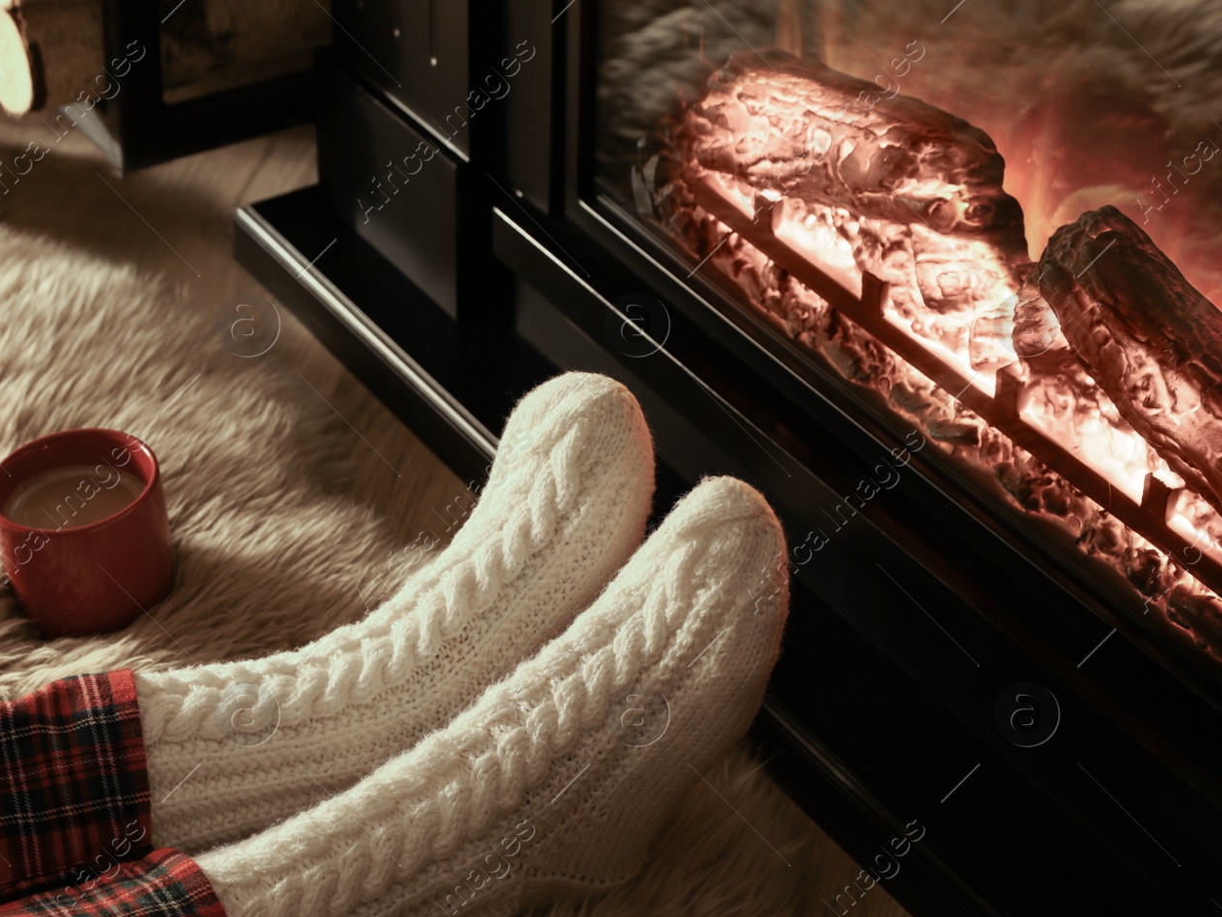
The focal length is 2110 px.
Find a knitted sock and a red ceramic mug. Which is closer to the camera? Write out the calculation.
Knitted sock: pixel (524, 772), depth ≈ 97.7 cm
Red ceramic mug: pixel (75, 543), depth ≈ 107.9 cm
Depths: 97.7 < 107.9
Answer: knitted sock
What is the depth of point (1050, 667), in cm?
100.0
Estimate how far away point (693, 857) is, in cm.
105.1
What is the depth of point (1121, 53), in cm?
88.8
